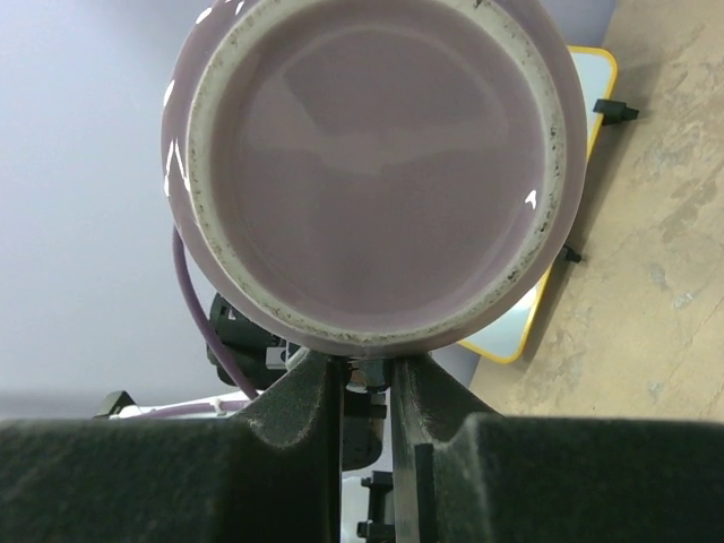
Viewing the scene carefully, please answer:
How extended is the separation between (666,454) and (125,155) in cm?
74.1

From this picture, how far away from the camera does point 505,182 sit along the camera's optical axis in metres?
0.094

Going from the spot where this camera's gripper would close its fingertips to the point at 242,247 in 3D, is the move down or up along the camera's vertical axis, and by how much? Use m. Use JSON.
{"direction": "up", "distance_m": 0.022}

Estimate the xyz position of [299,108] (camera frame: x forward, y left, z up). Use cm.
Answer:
(9.2, 1.2, 3.0)

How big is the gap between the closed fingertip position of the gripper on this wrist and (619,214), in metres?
0.410

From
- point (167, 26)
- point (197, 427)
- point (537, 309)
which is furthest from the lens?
point (167, 26)

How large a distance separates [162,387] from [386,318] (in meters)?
0.728

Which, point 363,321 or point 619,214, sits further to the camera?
point 619,214

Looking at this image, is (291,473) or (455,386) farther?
(455,386)

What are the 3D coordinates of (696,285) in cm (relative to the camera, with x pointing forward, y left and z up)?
(34.6, -24.2, -1.0)

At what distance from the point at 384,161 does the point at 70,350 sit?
2.551 feet

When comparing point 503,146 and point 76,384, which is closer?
point 503,146

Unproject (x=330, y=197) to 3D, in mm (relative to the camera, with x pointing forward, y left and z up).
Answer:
(96, 6, 14)

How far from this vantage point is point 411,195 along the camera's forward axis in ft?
0.314

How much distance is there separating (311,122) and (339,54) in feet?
0.043

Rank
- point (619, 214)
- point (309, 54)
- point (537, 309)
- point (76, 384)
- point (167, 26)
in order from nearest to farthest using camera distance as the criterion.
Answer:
1. point (309, 54)
2. point (619, 214)
3. point (537, 309)
4. point (167, 26)
5. point (76, 384)

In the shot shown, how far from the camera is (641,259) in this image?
41.4cm

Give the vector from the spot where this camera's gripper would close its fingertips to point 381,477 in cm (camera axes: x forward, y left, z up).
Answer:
(31.7, -1.7, -18.0)

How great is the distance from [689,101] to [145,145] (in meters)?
0.627

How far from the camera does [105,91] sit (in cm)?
65.1

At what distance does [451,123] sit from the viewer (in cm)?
9.2

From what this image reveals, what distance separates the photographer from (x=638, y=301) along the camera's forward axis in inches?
15.84

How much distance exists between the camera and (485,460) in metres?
0.034

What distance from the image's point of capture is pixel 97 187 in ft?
2.220

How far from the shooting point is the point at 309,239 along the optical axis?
0.321ft

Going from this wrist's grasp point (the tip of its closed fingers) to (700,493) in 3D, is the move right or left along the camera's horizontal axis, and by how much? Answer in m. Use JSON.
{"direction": "right", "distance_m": 0.019}
